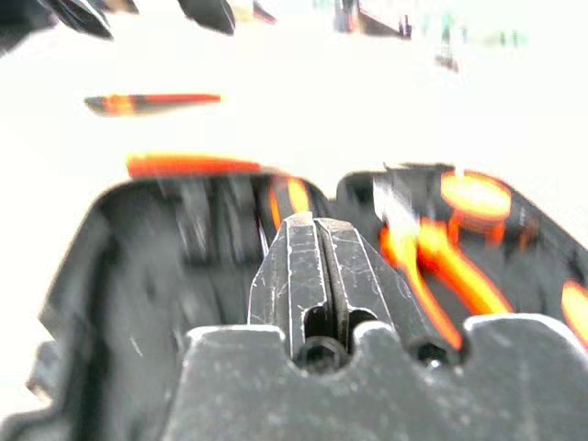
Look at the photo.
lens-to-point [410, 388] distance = 0.04 m
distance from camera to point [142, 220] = 0.21 m
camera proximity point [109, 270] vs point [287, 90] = Point [109, 270]
